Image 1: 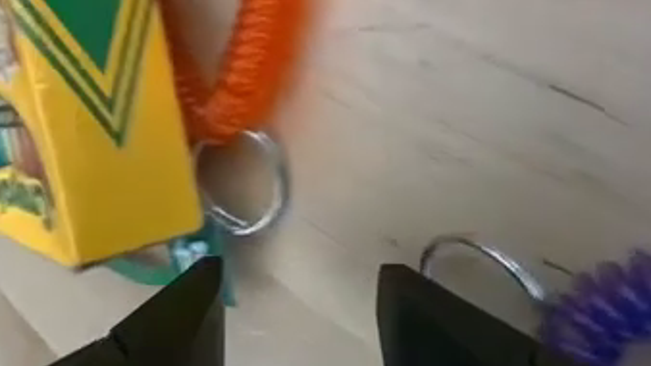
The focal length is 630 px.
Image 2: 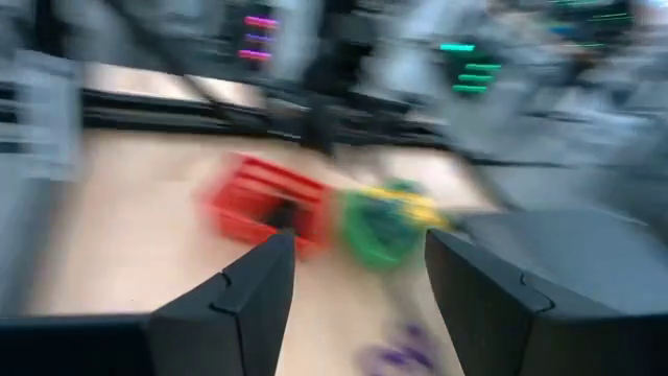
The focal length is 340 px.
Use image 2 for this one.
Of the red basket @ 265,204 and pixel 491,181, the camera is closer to the red basket @ 265,204.
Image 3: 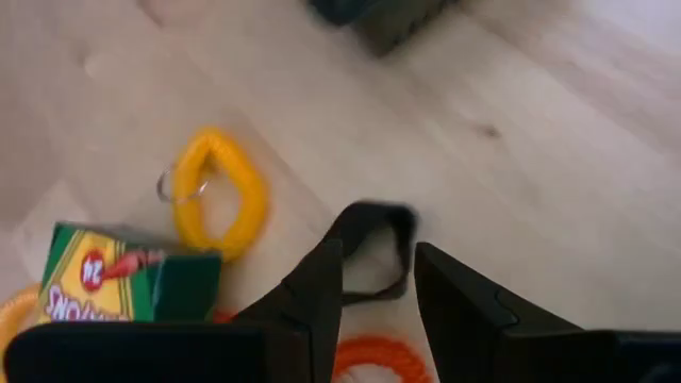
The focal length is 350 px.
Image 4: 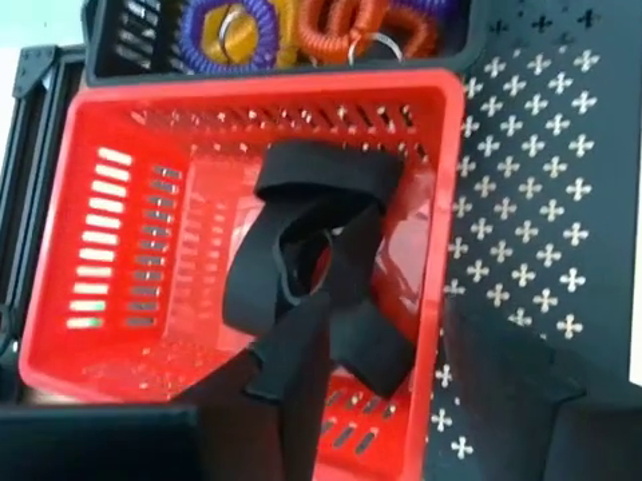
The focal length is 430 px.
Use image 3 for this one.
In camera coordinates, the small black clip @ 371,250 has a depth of 137 mm.
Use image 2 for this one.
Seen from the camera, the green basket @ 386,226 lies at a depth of 454 mm.
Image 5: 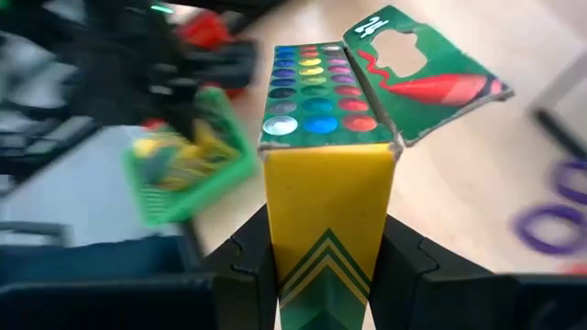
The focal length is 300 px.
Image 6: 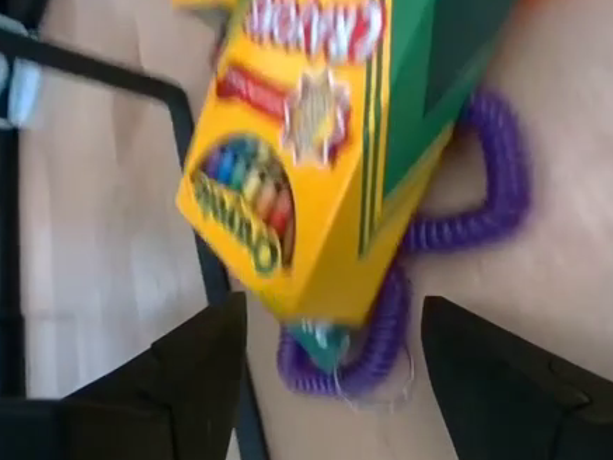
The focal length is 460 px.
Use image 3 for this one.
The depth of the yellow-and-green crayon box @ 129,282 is 121 mm.
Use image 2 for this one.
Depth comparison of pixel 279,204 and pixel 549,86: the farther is pixel 549,86.
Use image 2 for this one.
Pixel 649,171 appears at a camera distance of 2216 mm.
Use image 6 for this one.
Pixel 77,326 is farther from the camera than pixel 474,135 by 192 mm.
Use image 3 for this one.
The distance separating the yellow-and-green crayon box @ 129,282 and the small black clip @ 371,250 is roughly 89 mm.
